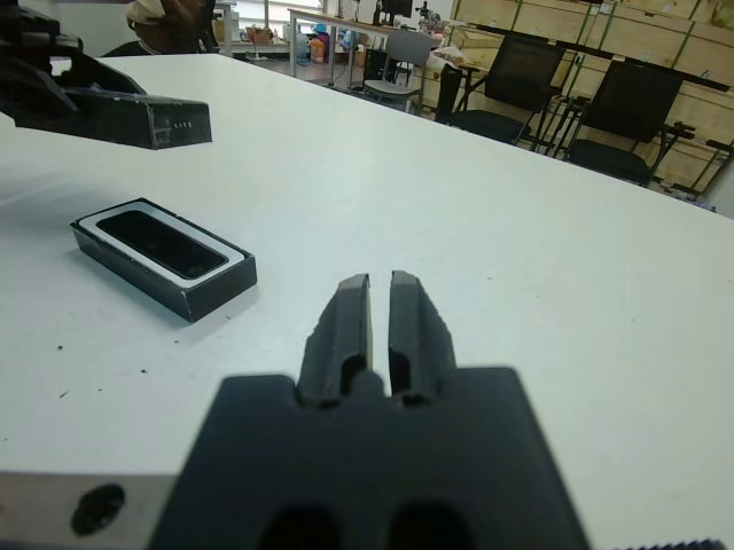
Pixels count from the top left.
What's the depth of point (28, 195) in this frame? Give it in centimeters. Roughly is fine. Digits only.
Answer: 26
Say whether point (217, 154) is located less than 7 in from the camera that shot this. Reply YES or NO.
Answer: NO.
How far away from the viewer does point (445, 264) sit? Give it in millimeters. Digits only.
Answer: 274
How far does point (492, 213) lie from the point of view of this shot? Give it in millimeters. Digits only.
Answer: 370
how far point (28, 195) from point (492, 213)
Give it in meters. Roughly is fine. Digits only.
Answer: 0.41
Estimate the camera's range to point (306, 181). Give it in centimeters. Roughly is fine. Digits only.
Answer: 36
